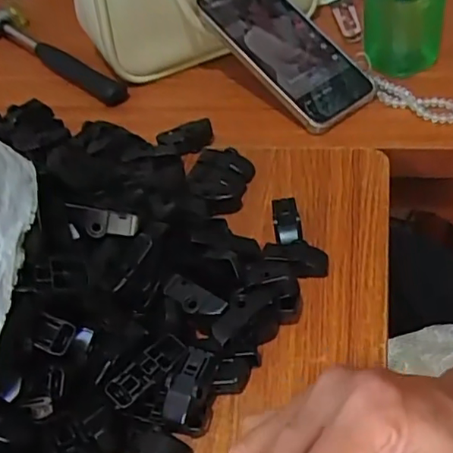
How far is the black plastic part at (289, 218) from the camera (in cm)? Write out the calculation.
Endpoints: (284, 197), (290, 245)
Physical size ≈ 3.5 cm
Size in the image = √((290 − 284)² + (245 − 197)²) = 48 px
Focal length ≈ 550 px
Depth = focal length × physical size ÷ size in the image = 550 × 3.5 ÷ 48 = 40.1 cm
